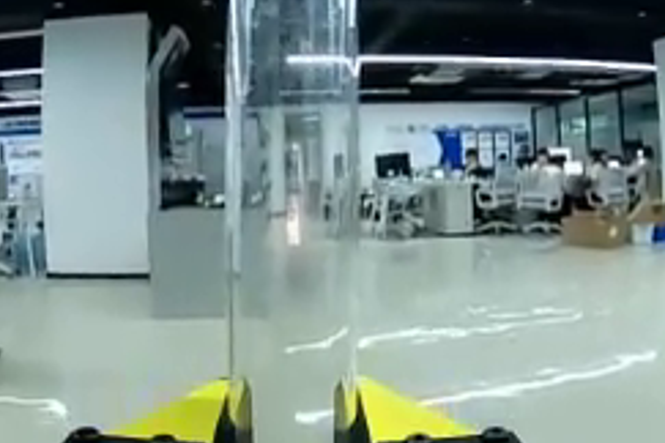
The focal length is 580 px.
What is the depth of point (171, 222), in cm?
369.8
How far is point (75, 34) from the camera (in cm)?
483.8
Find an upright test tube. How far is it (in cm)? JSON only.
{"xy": [294, 88], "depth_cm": 9.5}
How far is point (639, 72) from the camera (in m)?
5.66
